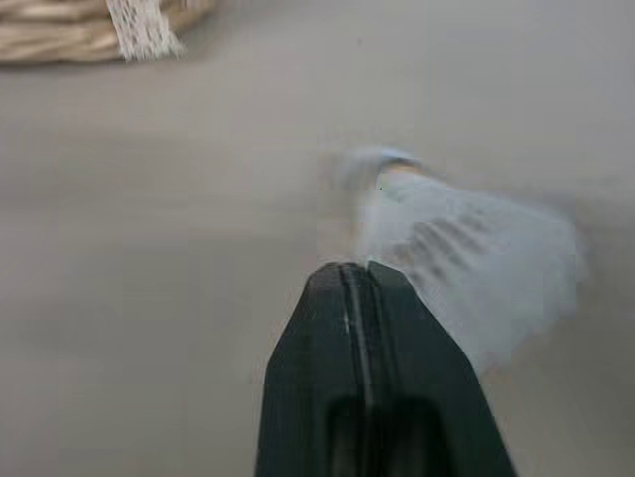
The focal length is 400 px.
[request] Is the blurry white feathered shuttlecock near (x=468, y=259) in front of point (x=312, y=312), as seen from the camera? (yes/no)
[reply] no
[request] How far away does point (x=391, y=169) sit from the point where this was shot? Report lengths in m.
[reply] 0.155 meters
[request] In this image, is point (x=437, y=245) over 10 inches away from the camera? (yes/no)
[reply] no
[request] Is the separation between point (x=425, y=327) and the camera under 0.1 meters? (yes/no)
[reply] yes
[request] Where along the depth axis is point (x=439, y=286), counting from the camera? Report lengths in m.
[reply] 0.121 meters
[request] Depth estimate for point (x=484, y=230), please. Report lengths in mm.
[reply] 130 millimeters
